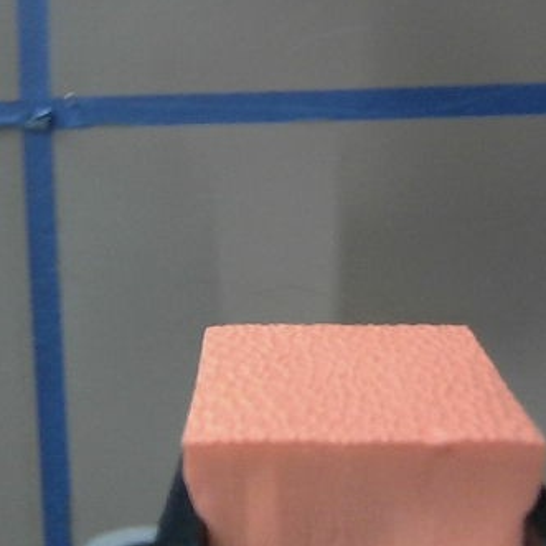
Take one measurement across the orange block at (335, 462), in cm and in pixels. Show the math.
Real size ≈ 5.9 cm
Edge pixels: (183, 462), (543, 462)
Apparent size = 543 − 183 = 360 px
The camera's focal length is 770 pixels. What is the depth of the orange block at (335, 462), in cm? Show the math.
Depth = focal length × real size ÷ apparent size = 770 × 5.9 ÷ 360 = 12.6 cm
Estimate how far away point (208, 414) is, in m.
0.130
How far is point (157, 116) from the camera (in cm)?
24.3
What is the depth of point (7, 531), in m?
0.254
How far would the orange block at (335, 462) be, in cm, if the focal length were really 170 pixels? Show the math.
Depth = focal length × real size ÷ apparent size = 170 × 5.9 ÷ 360 = 2.8 cm
